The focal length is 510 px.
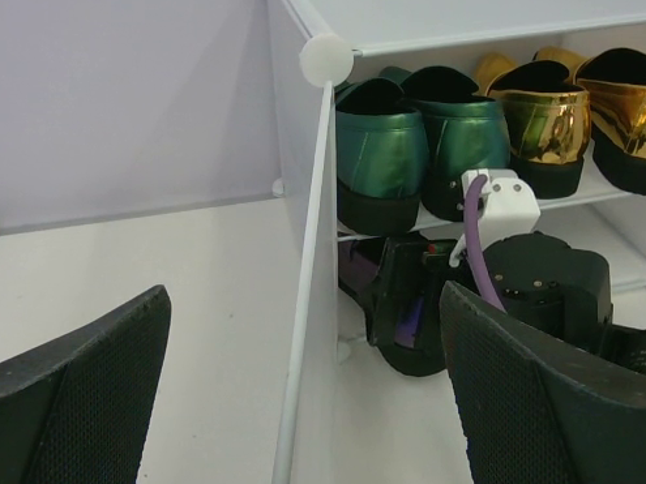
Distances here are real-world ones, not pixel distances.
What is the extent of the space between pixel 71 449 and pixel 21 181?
73.0 centimetres

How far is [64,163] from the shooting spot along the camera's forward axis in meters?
0.693

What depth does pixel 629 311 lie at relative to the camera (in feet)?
1.911

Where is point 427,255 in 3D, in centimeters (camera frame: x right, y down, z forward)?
(8.1, 1.0, 40.1)

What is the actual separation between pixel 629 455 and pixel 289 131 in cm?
54.7

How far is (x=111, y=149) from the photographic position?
69.2 cm

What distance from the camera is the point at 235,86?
669mm

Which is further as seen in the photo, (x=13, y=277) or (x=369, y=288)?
(x=13, y=277)

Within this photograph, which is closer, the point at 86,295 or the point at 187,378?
the point at 187,378

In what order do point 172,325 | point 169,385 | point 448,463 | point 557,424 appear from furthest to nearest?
1. point 172,325
2. point 169,385
3. point 448,463
4. point 557,424

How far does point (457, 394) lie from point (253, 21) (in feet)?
1.932

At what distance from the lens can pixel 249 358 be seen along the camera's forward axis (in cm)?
55.9

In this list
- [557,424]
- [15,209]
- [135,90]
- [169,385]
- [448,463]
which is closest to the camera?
[557,424]

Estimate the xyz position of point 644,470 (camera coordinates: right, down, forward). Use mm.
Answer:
(37, 26, 60)

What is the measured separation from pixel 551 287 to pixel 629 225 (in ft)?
1.442

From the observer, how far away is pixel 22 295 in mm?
636

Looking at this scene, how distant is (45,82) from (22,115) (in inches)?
2.29

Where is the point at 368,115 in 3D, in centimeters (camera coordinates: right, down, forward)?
(4.0, -11.3, 45.3)

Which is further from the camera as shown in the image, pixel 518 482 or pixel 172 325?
pixel 172 325

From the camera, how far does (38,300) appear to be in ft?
2.061

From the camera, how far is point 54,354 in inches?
3.65

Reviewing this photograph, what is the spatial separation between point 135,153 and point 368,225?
0.409m

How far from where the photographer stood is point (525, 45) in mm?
579
